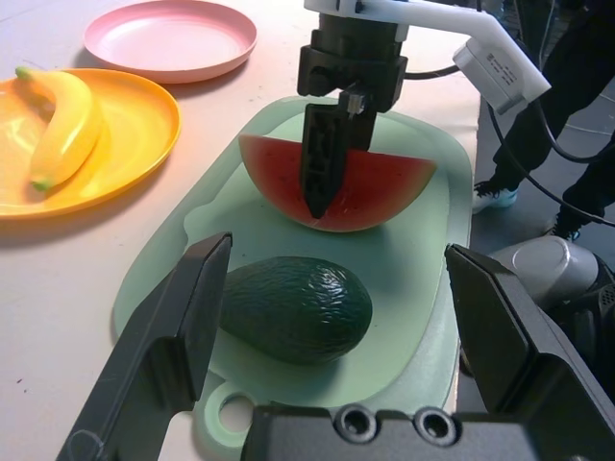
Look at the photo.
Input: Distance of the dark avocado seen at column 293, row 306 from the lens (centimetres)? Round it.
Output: 18 centimetres
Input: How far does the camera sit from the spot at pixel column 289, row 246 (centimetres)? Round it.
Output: 28 centimetres
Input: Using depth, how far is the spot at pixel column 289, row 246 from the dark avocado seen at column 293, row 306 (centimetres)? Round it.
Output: 10 centimetres
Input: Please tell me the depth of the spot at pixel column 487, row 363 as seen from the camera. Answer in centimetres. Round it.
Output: 10 centimetres
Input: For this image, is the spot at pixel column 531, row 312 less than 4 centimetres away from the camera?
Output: no
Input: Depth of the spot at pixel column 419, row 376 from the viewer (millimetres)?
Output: 223 millimetres
